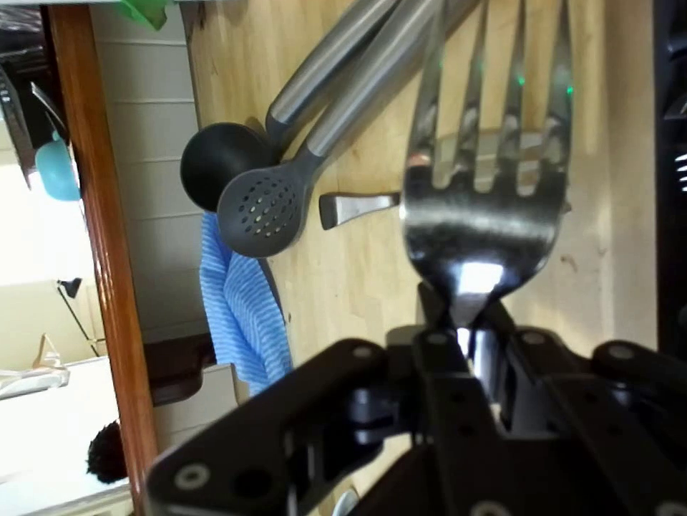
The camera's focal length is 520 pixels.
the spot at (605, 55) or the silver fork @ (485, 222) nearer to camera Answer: silver fork @ (485, 222)
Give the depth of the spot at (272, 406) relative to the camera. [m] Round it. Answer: 0.10
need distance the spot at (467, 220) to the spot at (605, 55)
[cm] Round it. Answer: 8
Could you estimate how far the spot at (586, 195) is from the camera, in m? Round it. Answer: 0.17
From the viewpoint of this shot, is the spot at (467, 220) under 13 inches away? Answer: yes
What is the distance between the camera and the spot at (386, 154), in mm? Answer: 286
